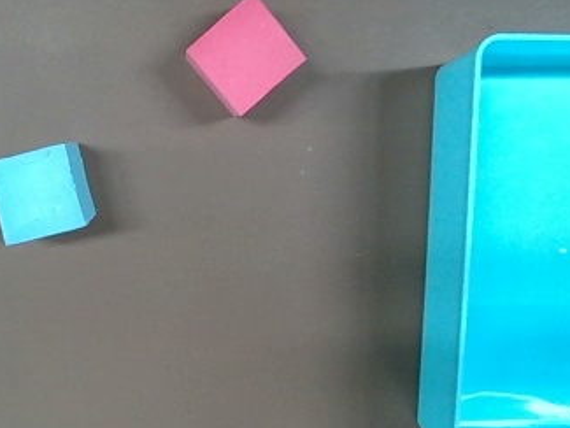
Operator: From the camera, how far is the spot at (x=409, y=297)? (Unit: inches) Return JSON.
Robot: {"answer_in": 22.5}
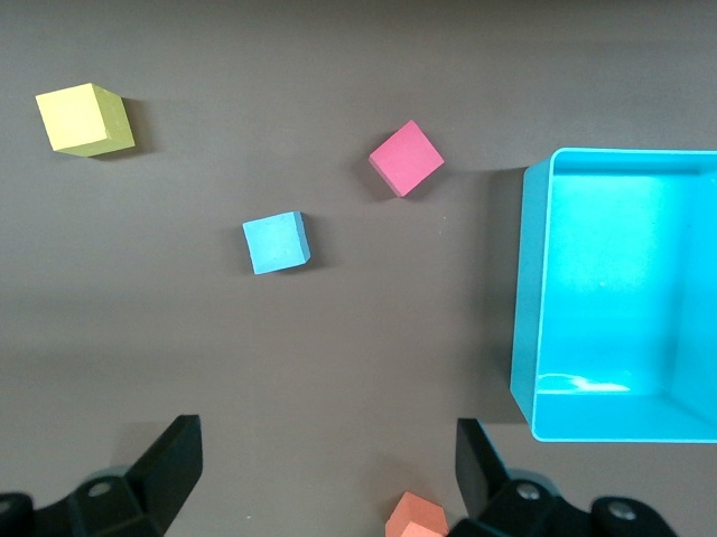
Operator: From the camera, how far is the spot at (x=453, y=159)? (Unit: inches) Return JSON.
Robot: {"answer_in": 21.1}
